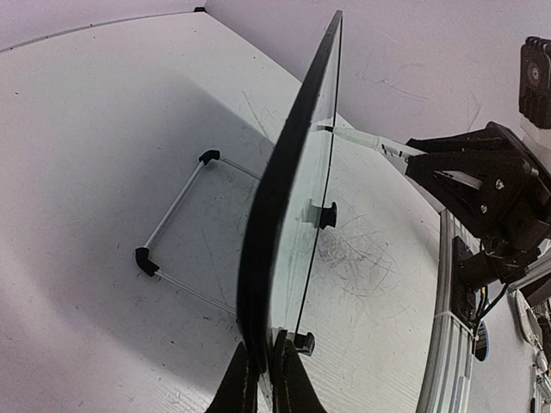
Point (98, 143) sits 26.4 centimeters from the camera.
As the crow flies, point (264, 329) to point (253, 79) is 48.7 centimeters.
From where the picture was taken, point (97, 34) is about 35.9 centimeters away.
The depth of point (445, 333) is 35.0 centimeters.
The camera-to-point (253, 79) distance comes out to 48.4 centimeters.
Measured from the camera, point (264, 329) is 6.2 centimeters away.
